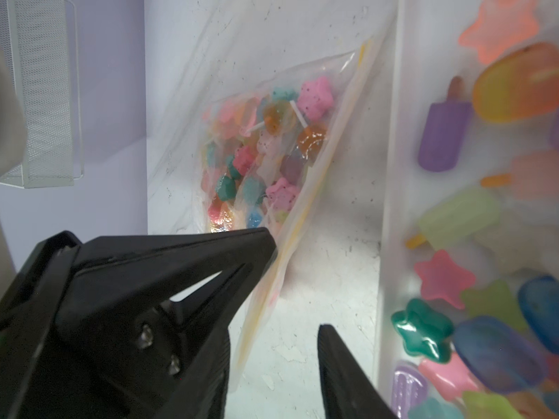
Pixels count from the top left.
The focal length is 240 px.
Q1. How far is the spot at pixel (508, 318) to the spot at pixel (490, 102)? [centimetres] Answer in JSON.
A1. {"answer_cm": 7.2}

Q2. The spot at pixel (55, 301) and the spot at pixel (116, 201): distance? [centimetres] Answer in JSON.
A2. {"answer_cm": 56.5}

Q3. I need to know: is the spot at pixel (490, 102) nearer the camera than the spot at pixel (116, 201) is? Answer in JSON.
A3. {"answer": true}

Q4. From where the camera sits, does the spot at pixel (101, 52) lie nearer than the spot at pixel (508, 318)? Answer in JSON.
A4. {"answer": false}

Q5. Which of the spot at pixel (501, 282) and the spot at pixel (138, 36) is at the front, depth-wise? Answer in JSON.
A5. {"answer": "spot at pixel (501, 282)"}

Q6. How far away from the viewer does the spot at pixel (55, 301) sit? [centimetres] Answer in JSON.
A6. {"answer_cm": 7.4}

